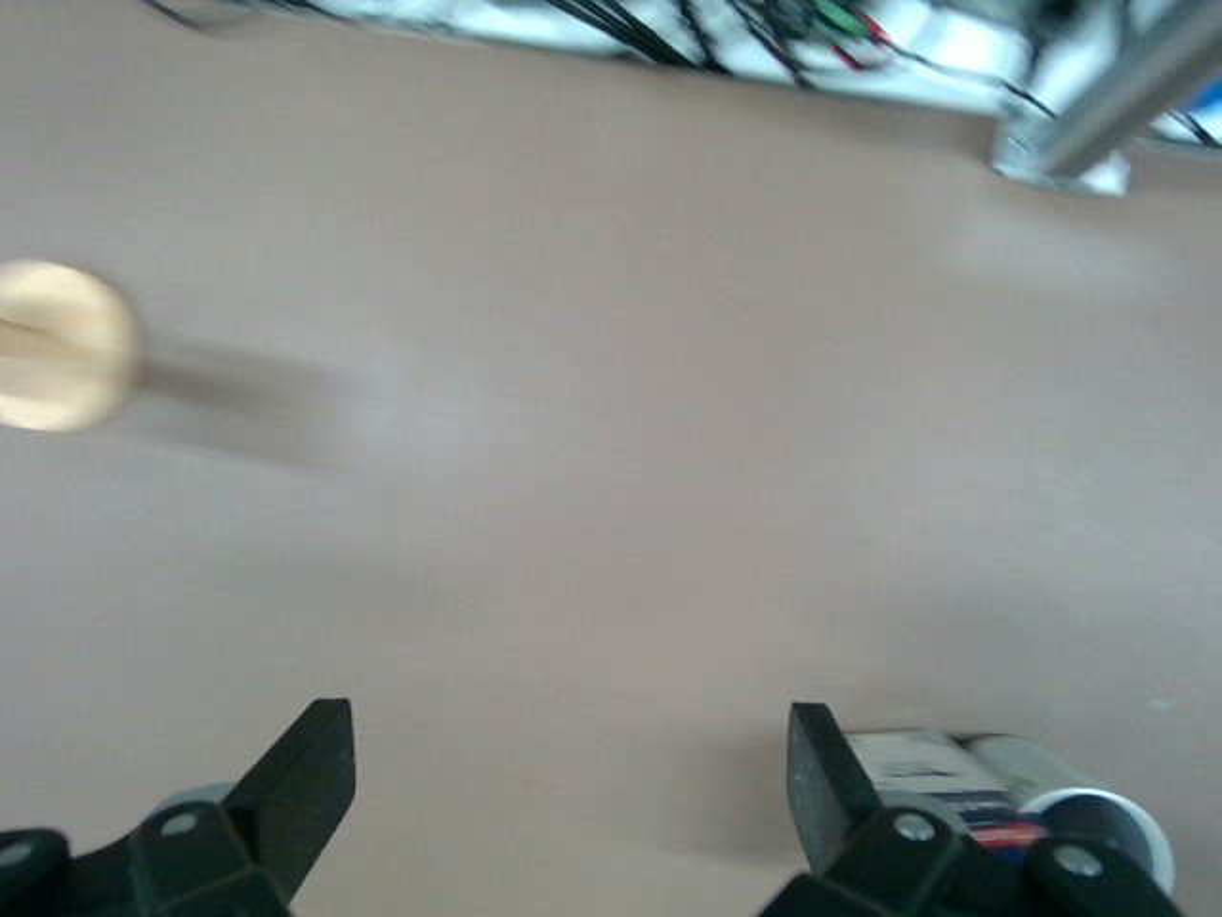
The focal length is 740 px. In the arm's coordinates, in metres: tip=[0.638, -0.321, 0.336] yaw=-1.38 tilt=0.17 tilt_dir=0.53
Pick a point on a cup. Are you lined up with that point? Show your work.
Cup: at (1104, 824)
Where the gripper would land: (633, 595)
Error right in the picture ≈ 0.260 m
Error up in the picture ≈ -0.123 m
Picture right, in the arm's axes = (cos(yaw), sin(yaw)) = (cos(-1.38), sin(-1.38)) = (0.190, -0.982)
Picture up, in the arm's axes = (-sin(yaw), cos(yaw)) = (0.982, 0.190)
Move = error right × picture right + error up × picture up = 0.260 × (0.190, -0.982) + (-0.123) × (0.982, 0.190) = (-0.071, -0.279) m
Target = tip + move = (0.638, -0.321) + (-0.071, -0.279) = (0.567, -0.600) m
Length of the move = √((-0.071)² + (-0.279)²) = 0.288 m
Lined up (within 0.02 m)? 0.288 ≥ 0.02, so no
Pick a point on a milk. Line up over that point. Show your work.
Milk: at (930, 767)
Where the gripper would land: (633, 595)
Error right in the picture ≈ 0.176 m
Error up in the picture ≈ -0.099 m
Picture right, in the arm's axes = (cos(yaw), sin(yaw)) = (cos(-1.38), sin(-1.38)) = (0.190, -0.982)
Picture up, in the arm's axes = (-sin(yaw), cos(yaw)) = (0.982, 0.190)
Move = error right × picture right + error up × picture up = 0.176 × (0.190, -0.982) + (-0.099) × (0.982, 0.190) = (-0.064, -0.192) m
Target = tip + move = (0.638, -0.321) + (-0.064, -0.192) = (0.574, -0.513) m
Length of the move = √((-0.064)² + (-0.192)²) = 0.202 m
Lined up already (within 0.02 m)? 0.202 ≥ 0.02, so no
